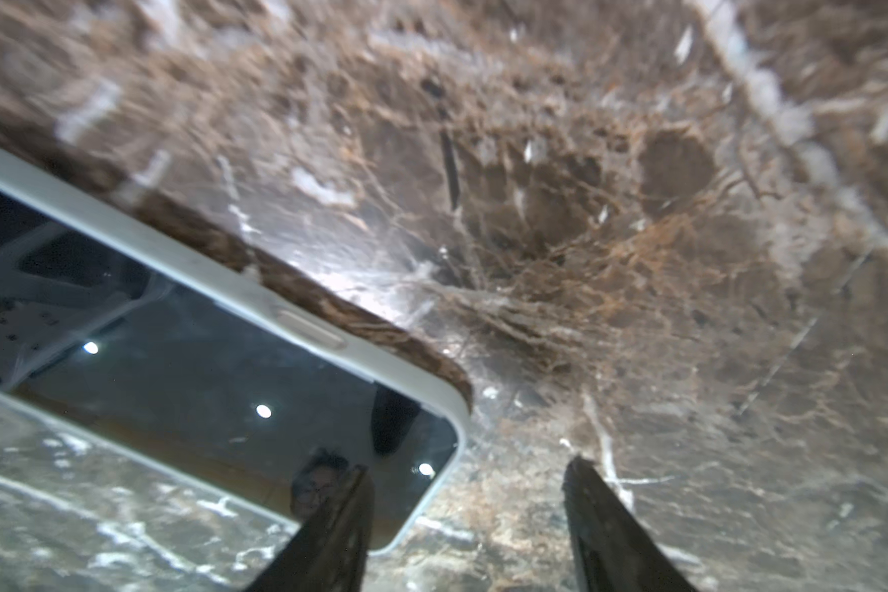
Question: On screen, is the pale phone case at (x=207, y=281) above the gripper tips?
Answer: Yes

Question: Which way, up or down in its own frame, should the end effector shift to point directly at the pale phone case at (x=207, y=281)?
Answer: Up

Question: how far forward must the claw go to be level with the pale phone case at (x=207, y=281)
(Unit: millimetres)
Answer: 15 millimetres

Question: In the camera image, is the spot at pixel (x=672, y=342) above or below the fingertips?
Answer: Above

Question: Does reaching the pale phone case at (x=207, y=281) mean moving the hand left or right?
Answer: Left

